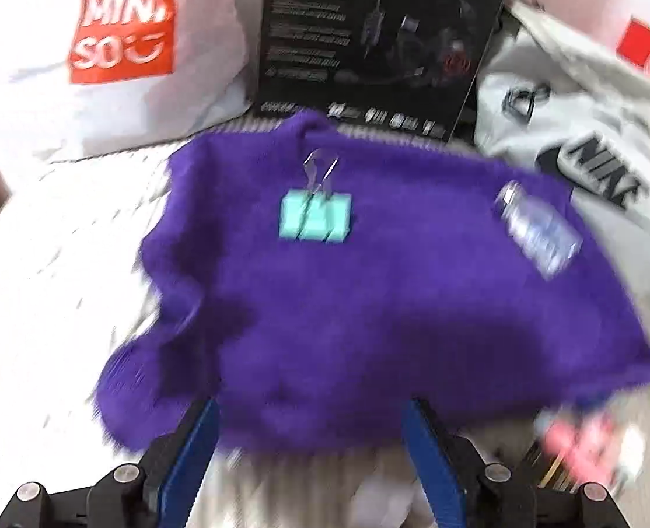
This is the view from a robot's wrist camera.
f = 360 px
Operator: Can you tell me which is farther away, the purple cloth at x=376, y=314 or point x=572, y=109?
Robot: point x=572, y=109
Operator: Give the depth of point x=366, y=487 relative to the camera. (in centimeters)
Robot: approximately 14.2 cm
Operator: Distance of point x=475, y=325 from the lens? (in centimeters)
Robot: approximately 20.8 cm
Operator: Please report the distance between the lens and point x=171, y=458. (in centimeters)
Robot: approximately 7.4 cm
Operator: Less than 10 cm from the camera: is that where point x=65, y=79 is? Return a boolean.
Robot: false
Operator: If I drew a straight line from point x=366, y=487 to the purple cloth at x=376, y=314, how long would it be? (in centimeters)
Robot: approximately 9.5 cm
